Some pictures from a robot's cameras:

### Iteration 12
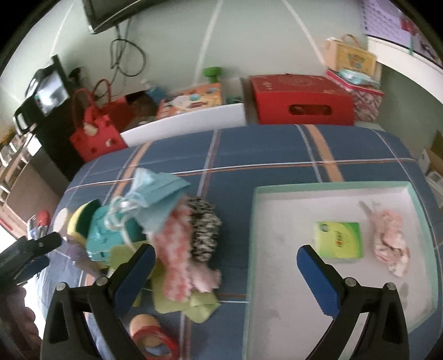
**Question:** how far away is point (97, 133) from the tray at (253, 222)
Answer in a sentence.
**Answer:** It comes to 63.0 centimeters.


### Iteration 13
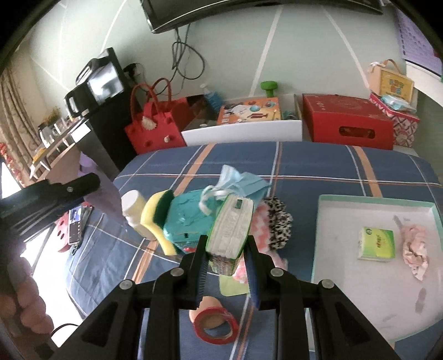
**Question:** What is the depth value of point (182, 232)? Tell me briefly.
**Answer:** 20.6 centimeters, roughly.

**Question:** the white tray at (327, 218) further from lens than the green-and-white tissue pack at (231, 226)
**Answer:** Yes

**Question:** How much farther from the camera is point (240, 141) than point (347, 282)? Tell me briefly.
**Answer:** About 34.5 centimeters.

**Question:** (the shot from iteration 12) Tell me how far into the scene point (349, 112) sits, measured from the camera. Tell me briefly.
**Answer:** About 38.4 centimeters from the camera.

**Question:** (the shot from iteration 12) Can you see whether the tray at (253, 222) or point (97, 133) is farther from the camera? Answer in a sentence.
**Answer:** The farther one is point (97, 133).


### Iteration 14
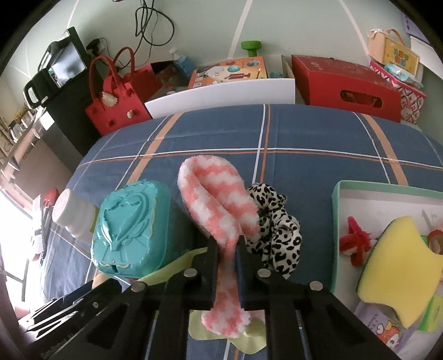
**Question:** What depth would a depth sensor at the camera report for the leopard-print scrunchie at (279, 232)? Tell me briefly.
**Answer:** Maybe 12.0 centimeters.

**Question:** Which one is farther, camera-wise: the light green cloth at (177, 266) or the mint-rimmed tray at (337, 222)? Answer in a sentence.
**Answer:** The mint-rimmed tray is deeper.

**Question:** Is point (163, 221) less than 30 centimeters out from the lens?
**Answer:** Yes

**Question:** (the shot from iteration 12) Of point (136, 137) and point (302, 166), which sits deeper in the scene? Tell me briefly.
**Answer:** Point (136, 137).

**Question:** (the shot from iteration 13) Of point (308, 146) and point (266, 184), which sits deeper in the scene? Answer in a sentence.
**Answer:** Point (308, 146) sits farther back.

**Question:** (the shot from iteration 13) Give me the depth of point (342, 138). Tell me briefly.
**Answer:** Roughly 42.6 centimeters.

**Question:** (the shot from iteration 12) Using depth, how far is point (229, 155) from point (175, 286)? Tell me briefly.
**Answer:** Roughly 24.7 centimeters in a straight line.

